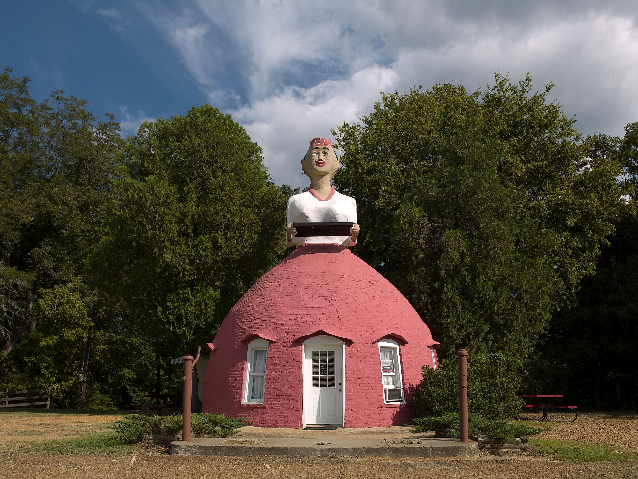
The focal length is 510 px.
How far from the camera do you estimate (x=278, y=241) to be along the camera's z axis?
20.6m

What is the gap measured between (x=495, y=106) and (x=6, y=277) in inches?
1013

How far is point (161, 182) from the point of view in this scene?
18.1m

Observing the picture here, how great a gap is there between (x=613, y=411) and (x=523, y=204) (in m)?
10.8

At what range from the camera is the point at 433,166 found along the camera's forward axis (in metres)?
22.6

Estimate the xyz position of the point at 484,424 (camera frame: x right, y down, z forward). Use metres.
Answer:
(3.34, 3.73, 10.26)

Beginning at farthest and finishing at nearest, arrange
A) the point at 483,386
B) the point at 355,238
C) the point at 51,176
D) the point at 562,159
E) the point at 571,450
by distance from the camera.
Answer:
the point at 51,176
the point at 562,159
the point at 355,238
the point at 483,386
the point at 571,450

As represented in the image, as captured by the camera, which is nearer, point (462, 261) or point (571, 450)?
point (571, 450)

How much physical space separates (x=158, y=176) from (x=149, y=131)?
2.78 meters

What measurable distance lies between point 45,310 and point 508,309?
2137cm

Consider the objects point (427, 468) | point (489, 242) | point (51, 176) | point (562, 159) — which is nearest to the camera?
point (427, 468)

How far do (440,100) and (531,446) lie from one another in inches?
786

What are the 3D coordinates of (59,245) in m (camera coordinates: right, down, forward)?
(-14.13, 0.30, 27.70)

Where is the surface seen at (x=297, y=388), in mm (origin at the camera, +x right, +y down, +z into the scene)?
(-535, 3735, 12734)

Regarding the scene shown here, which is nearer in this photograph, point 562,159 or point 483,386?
point 483,386

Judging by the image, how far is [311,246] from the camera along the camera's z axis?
51.6 feet

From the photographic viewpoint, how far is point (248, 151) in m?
21.0

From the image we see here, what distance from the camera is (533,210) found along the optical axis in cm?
2264

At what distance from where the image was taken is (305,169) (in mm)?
16531

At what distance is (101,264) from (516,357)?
1591 centimetres

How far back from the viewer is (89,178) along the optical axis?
29516 mm

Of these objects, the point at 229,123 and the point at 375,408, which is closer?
the point at 375,408

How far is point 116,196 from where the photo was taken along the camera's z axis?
2041 centimetres
